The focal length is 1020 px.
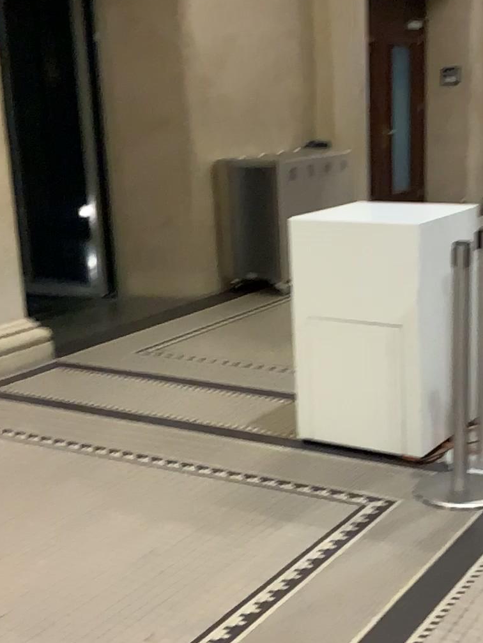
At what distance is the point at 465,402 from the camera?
4238 millimetres

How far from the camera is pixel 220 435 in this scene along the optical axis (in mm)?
4506

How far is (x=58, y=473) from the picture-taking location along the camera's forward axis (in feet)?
13.6

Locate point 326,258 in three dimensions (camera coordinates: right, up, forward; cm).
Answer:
(35, 26, 423)

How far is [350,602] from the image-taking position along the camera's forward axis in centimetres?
300

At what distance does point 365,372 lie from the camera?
4192mm

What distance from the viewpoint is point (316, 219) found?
4.22 meters

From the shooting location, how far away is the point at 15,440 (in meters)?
4.57

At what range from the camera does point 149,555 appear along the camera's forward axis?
339 cm

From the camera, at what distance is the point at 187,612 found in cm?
301

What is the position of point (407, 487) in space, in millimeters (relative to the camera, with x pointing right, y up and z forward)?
(633, -635, 3838)
